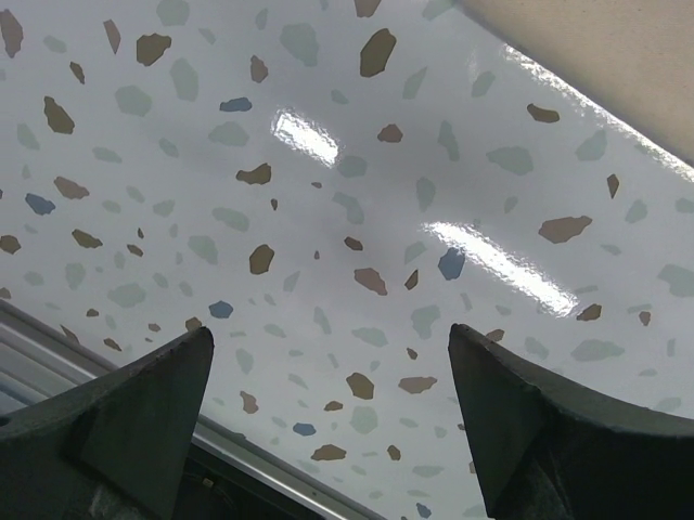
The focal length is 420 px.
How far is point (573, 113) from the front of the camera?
17.5 cm

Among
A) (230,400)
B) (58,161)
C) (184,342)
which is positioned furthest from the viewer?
(230,400)

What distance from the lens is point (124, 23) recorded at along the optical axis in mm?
192

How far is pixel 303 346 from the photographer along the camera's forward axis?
0.827 feet

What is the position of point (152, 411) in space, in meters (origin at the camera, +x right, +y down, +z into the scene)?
(-0.049, 0.036, 0.102)

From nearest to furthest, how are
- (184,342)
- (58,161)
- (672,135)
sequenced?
(184,342)
(672,135)
(58,161)

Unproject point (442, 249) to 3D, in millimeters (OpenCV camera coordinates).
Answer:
(44, -7, 211)

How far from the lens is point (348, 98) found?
189 millimetres

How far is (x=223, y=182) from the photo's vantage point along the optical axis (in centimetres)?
21.7

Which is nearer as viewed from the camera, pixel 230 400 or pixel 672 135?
pixel 672 135

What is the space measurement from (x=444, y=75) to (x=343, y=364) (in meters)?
0.165

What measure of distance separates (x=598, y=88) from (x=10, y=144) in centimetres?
29.4

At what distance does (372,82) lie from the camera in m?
0.184

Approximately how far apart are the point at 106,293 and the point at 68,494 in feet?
0.722

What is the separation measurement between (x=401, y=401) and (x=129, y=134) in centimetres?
21.2

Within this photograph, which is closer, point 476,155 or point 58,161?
point 476,155

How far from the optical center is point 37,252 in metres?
0.259

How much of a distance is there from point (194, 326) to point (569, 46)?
243 millimetres

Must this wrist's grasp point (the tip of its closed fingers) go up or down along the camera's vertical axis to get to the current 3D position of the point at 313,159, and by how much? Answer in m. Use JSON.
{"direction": "up", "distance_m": 0.074}

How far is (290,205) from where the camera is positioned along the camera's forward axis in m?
0.216

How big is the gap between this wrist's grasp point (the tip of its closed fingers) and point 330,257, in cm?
8.1

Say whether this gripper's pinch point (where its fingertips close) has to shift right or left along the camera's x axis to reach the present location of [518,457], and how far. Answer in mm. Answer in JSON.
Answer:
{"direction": "right", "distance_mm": 44}

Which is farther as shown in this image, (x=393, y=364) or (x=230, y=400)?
(x=230, y=400)

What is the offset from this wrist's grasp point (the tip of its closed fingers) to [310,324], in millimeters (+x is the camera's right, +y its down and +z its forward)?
(-17, 11, 96)

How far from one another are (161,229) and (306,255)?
0.277 feet

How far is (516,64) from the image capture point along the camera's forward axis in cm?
17.1

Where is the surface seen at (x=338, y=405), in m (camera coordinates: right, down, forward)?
(-0.010, 0.090, 0.267)
